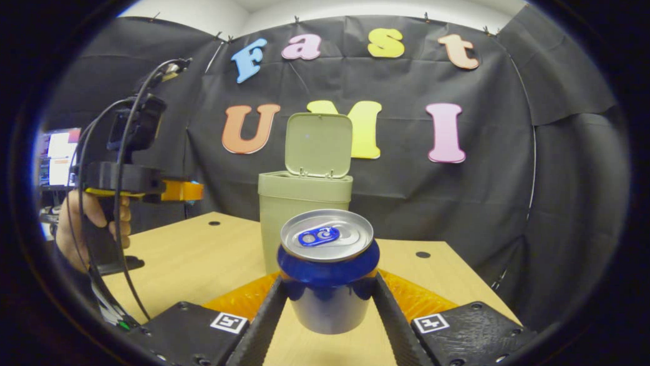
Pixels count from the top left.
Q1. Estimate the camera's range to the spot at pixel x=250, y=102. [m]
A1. About 0.941 metres from the camera.

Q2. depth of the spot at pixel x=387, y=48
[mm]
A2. Around 754 millimetres.

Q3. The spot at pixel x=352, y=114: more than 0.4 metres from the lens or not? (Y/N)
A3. Y

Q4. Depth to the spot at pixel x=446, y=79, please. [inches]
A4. Maybe 26.7 inches.

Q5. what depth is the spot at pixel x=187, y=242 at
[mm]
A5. Its depth is about 559 millimetres.

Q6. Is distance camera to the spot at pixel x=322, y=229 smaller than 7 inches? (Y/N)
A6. Y

